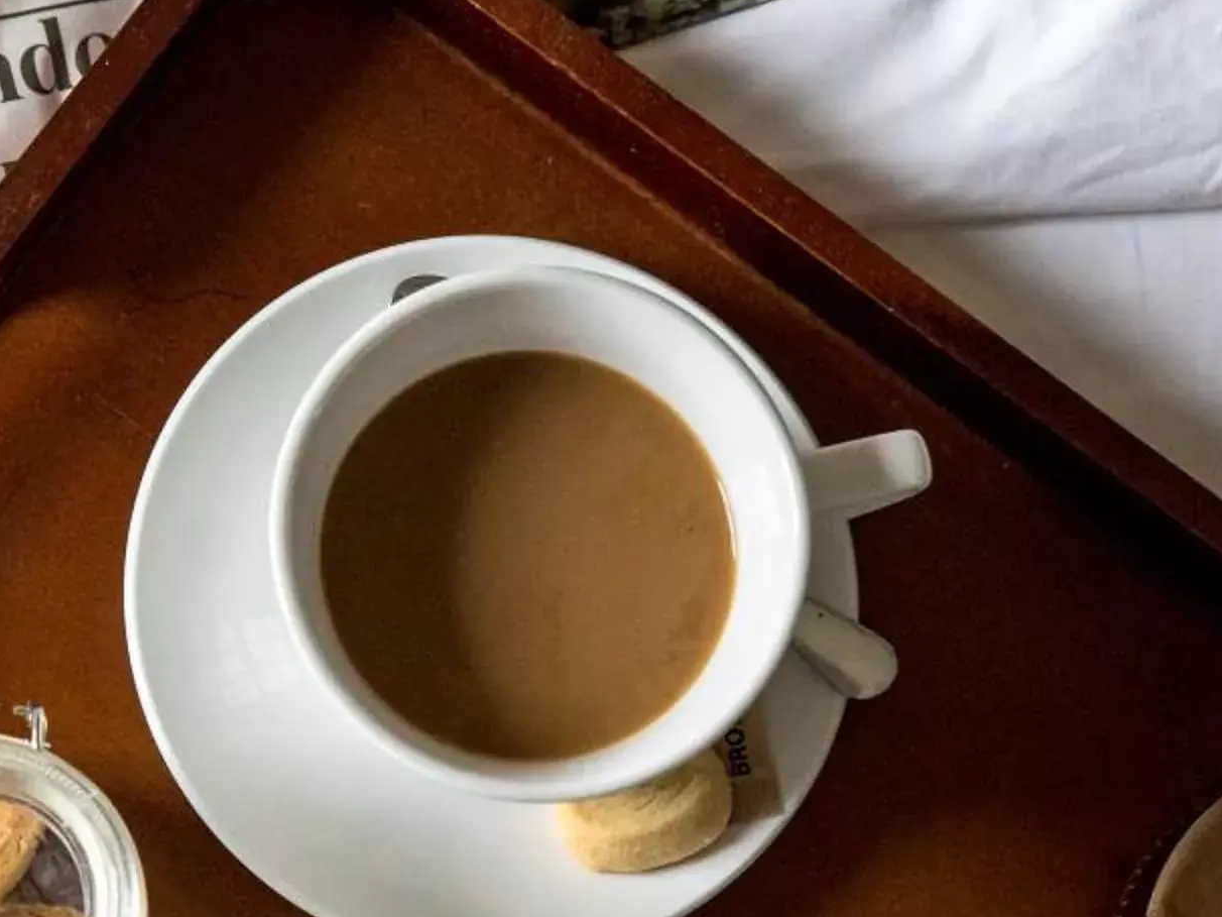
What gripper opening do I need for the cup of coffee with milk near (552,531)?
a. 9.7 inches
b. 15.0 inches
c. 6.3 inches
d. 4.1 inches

d.

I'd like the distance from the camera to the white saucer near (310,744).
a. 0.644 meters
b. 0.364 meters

a.

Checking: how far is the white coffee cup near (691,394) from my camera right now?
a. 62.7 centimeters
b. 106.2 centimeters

a.

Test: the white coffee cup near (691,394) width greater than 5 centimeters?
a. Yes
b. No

a.

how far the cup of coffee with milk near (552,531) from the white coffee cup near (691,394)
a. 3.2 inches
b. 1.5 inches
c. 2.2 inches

b.

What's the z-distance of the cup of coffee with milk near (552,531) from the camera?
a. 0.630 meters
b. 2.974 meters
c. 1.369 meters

a.

